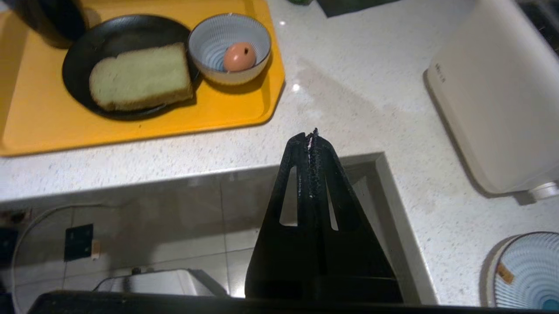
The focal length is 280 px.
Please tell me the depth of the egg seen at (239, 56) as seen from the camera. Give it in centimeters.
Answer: That's 40.7 centimeters.
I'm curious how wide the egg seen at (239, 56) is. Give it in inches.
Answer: Roughly 1.8 inches.
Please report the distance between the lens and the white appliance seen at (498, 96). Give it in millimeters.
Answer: Maybe 334 millimeters.
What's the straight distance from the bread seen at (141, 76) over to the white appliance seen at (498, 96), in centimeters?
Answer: Estimated: 46.3 centimeters.
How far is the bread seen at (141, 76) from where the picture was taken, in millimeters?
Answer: That's 398 millimeters.
